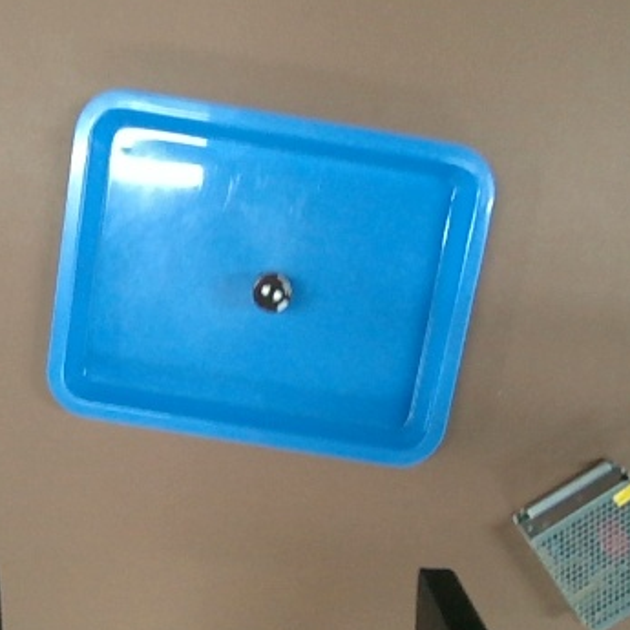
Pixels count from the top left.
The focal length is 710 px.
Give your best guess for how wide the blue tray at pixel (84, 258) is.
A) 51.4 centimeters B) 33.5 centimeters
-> B
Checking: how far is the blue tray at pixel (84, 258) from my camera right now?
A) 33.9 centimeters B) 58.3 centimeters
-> B
